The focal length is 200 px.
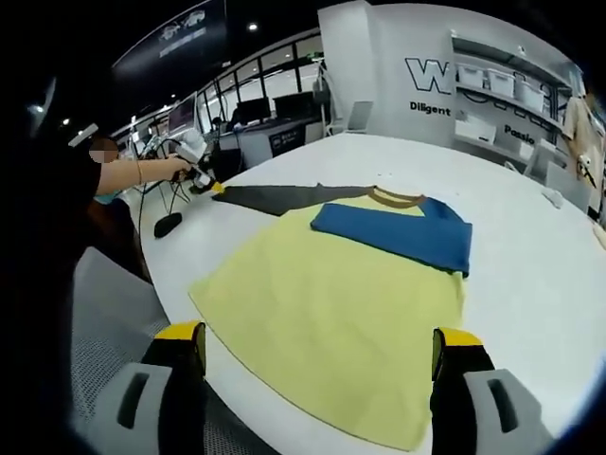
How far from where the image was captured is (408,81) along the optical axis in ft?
5.633

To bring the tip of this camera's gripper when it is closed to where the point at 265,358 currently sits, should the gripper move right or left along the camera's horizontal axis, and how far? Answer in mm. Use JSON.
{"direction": "left", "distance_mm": 65}

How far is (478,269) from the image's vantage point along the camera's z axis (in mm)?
233

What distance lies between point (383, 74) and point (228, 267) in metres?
2.831

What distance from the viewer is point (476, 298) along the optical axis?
0.199m

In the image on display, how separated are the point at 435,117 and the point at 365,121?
97.9 cm

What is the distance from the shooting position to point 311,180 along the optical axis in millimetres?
545

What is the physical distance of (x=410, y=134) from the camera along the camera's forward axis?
2.141m

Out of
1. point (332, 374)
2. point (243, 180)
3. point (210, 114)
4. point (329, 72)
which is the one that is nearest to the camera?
point (332, 374)

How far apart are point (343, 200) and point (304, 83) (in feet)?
12.204

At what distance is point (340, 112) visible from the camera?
7.271 ft

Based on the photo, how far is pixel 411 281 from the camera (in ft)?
0.802

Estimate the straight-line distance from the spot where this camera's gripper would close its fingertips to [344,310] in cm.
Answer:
10.9

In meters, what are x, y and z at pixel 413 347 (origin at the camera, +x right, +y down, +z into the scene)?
(0.109, 0.120, 0.175)

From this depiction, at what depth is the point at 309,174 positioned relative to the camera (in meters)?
0.581

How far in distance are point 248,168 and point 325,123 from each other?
118.6cm

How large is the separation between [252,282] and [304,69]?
397.7cm

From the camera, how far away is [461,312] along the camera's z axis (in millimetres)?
190

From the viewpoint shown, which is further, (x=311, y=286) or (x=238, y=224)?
(x=238, y=224)

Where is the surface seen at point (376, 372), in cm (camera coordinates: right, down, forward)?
(6.4, 13.7, 16.3)

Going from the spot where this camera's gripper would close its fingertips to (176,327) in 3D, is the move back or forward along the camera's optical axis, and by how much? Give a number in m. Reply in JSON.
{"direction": "back", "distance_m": 0.047}

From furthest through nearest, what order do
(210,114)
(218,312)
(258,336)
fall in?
1. (210,114)
2. (218,312)
3. (258,336)

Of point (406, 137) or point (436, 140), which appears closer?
point (436, 140)

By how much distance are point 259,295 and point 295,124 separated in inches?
95.36

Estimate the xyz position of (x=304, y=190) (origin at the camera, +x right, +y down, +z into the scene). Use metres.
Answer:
(-0.023, -0.120, 0.497)

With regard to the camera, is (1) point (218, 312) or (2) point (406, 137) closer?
(1) point (218, 312)

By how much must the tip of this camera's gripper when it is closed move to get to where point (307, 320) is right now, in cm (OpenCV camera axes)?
(-1.9, 4.4, 9.6)
